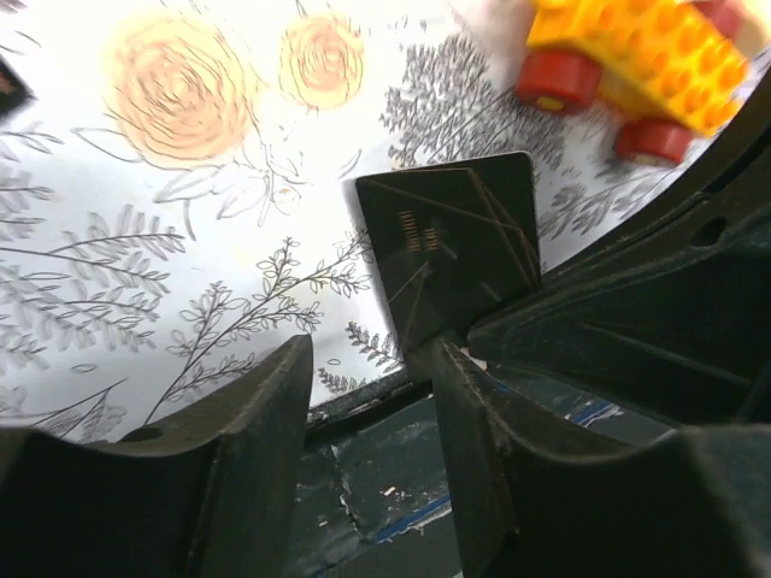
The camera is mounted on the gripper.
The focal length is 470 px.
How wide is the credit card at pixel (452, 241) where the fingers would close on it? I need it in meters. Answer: I'd say 0.057 meters.
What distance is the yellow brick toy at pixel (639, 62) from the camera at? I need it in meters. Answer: I'd estimate 0.158 meters.
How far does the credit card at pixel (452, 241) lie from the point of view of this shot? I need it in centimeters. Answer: Roughly 15.7 centimeters.
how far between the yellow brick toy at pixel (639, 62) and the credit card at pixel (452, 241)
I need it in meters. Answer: Roughly 0.088 meters in a straight line.
